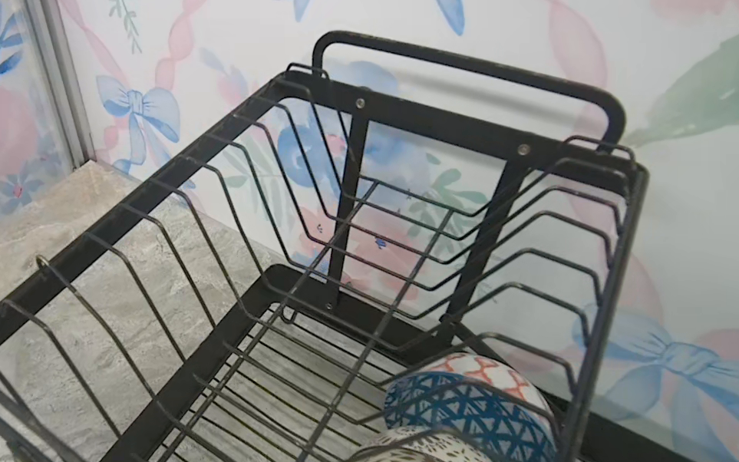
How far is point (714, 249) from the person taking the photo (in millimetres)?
408

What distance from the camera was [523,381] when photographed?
1.196 feet

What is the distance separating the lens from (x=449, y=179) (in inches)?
18.23

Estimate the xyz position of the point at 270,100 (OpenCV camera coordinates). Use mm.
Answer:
(-65, -77, 330)

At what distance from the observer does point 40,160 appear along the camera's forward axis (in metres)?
0.631

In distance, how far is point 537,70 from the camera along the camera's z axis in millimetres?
395

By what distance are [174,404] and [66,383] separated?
0.128 meters

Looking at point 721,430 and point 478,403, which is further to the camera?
point 721,430

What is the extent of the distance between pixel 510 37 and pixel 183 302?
352 mm

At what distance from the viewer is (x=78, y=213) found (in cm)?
57.3

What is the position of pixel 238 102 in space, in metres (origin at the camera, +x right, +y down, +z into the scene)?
(-0.135, -0.122, 0.519)

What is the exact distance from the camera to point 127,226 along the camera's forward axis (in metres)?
0.239

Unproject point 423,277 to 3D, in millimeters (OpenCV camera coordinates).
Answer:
(45, 44, 527)

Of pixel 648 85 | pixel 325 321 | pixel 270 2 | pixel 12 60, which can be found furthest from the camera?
pixel 12 60

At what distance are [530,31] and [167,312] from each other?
0.372 metres

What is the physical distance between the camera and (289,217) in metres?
0.564

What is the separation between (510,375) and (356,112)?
0.611 ft

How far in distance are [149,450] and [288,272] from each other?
0.621 ft

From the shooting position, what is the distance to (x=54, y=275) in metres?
0.200

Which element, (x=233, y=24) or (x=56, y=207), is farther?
(x=56, y=207)

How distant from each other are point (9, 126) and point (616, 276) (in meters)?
0.655

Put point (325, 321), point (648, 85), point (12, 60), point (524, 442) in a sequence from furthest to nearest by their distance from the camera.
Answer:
point (12, 60)
point (325, 321)
point (648, 85)
point (524, 442)

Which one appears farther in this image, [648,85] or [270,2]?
[270,2]
